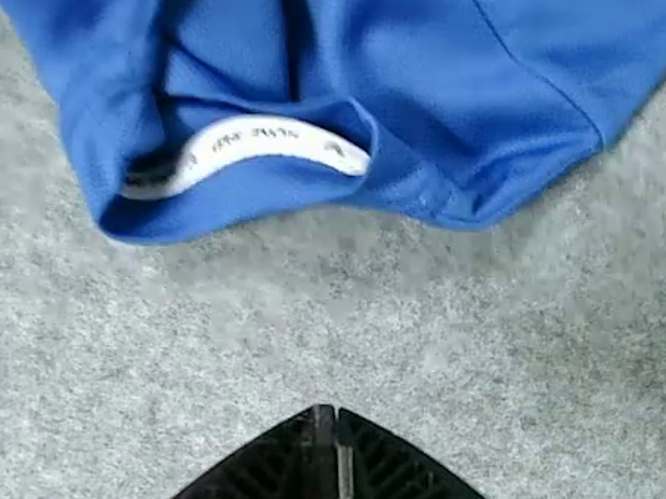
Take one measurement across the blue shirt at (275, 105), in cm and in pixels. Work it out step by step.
Actual size ≈ 14.6 cm
Edges: (59, 105), (640, 105)
Size in pixels = 640 - 59 = 581 px
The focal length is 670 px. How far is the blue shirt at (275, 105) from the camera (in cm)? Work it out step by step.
Depth = focal length · actual size / size in pixels = 670 · 14.6 / 581 = 16.8 cm
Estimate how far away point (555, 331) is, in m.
0.189
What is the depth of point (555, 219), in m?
0.183
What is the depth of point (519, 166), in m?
0.172
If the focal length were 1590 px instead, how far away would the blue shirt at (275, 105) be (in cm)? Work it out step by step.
Depth = focal length · actual size / size in pixels = 1590 · 14.6 / 581 = 40.0 cm
